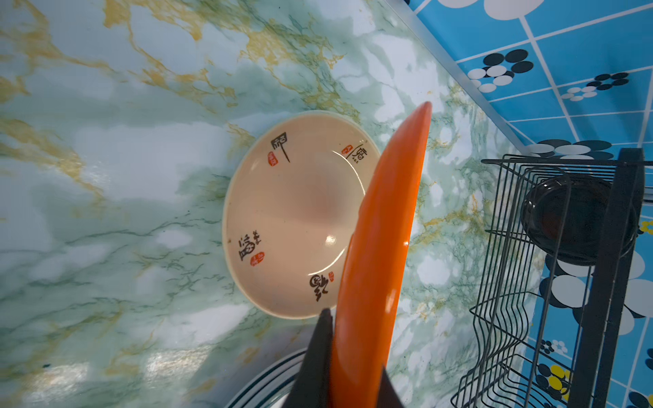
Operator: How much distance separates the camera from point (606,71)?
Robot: Around 0.295 m.
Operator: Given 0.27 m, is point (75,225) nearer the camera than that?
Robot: yes
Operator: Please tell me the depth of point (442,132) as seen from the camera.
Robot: Maybe 0.305 m.
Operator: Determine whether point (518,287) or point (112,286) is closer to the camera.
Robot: Point (112,286), by the look of it.
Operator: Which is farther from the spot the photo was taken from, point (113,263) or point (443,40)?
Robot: Point (443,40) is more distant.
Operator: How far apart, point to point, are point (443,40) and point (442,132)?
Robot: Straight line: 0.119 m.
